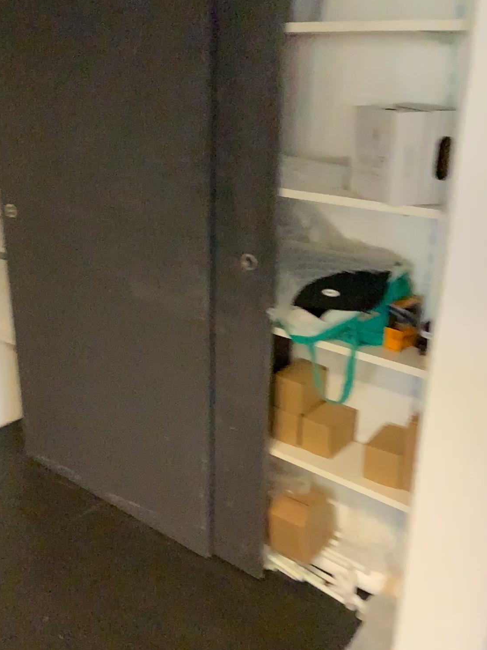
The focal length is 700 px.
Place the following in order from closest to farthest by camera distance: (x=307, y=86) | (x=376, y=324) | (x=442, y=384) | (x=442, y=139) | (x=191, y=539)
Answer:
(x=442, y=384) < (x=442, y=139) < (x=376, y=324) < (x=307, y=86) < (x=191, y=539)

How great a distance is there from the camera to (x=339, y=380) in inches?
80.2

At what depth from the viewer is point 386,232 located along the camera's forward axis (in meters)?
1.95

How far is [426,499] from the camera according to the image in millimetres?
1673

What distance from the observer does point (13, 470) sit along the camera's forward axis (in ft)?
9.31

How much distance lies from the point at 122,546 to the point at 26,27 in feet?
5.71

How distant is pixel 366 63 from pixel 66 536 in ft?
5.96

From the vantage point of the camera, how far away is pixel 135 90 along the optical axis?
78.8 inches

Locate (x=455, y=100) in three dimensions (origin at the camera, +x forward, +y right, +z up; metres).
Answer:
(1.71, 0.52, 0.55)

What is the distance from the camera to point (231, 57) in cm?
179

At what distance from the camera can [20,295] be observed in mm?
2653

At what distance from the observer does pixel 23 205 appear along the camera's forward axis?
8.21 feet

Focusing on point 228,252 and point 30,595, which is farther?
point 30,595

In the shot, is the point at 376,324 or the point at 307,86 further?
the point at 307,86

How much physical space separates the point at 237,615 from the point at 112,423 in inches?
30.8

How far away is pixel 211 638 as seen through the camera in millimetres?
2046

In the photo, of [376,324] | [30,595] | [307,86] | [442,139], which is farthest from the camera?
[30,595]

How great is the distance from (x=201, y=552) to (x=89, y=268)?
3.38ft

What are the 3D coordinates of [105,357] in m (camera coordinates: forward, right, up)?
(2.42, -0.47, -0.11)

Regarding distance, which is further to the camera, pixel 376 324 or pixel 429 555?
pixel 376 324

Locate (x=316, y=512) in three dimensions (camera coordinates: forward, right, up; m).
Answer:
(2.23, 0.23, -0.59)

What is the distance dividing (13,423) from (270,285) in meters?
1.76

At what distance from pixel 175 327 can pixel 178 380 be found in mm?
176
